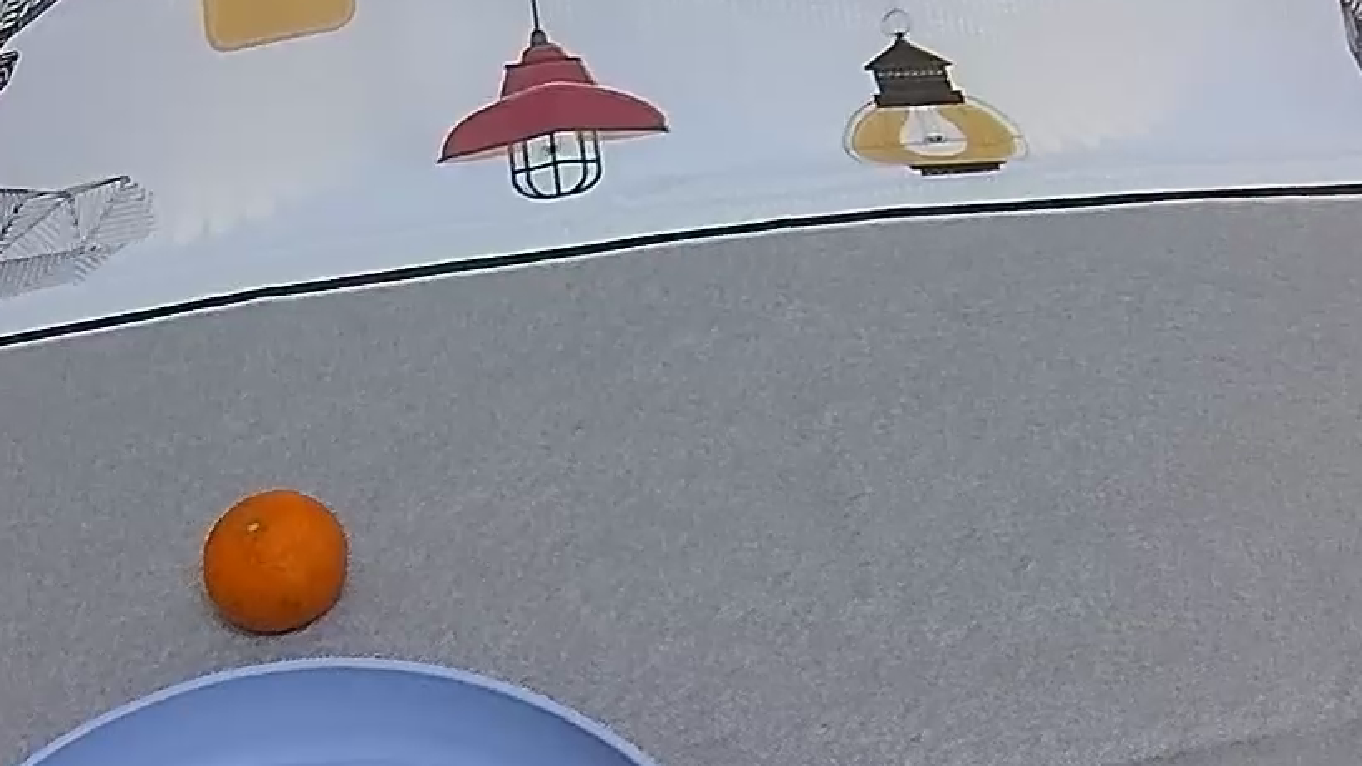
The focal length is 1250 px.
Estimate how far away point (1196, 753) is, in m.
0.252
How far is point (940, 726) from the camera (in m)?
0.269
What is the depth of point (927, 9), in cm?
43.2
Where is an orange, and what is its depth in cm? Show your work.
Pixel: (274, 554)
Endpoints: (203, 562), (346, 562)
Apparent size = 346 - 203 = 143 px
Physical size ≈ 3.7 cm
Depth = focal length * physical size / apparent size = 1250 * 3.7 / 143 = 32.3 cm
